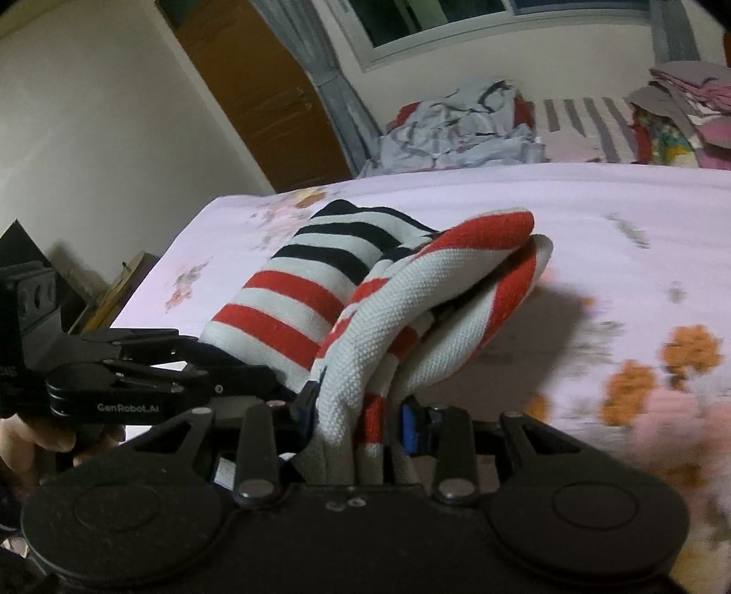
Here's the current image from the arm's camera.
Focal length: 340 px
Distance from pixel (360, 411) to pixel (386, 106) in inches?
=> 76.6 in
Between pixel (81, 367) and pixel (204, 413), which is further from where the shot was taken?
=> pixel (81, 367)
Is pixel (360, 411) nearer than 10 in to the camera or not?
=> yep
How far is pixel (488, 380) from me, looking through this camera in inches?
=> 9.4 in
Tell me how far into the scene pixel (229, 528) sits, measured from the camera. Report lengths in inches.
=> 1.8 in
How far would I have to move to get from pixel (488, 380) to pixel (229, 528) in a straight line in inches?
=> 8.9 in
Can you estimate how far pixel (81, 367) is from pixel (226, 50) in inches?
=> 95.0 in
